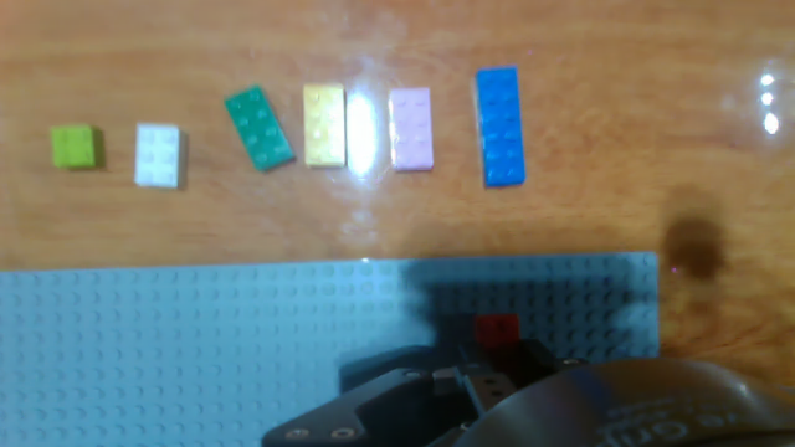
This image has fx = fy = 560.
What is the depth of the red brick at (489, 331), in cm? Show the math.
Physical size ≈ 1.5 cm
Edges: (474, 333), (518, 330)
Apparent size = √((518 − 474)² + (333 − 330)²) = 44 px
Distance = focal length × physical size ÷ apparent size = 560 × 1.5 ÷ 44 = 19.1 cm
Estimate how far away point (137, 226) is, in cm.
23.4
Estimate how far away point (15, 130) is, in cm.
23.2
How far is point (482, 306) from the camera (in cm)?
23.8
